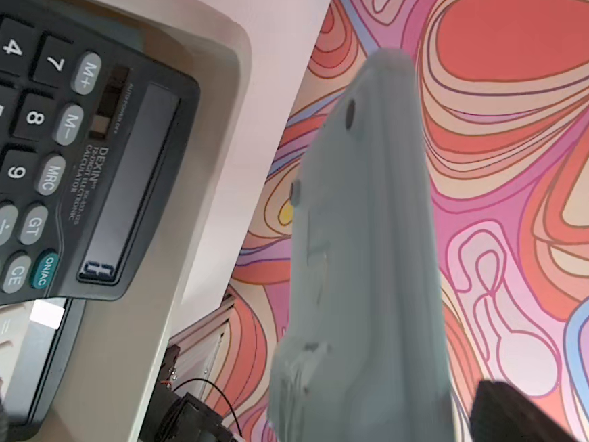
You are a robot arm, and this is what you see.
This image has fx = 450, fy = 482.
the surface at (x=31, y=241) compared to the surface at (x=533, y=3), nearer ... The surface at (x=31, y=241).
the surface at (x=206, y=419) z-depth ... 56.4 centimetres.
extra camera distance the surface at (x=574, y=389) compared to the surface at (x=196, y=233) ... 49.2 centimetres.
